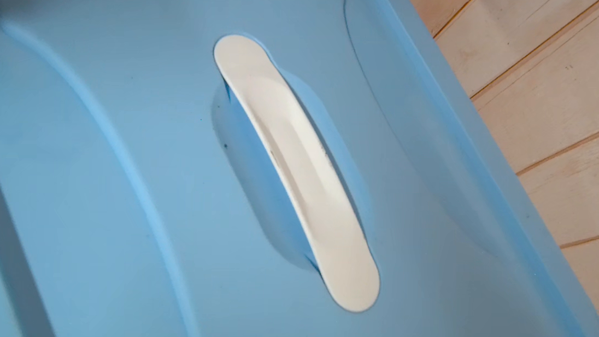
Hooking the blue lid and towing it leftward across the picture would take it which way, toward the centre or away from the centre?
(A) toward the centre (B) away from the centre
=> (B)
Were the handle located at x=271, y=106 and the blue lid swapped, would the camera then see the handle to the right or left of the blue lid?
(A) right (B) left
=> (B)
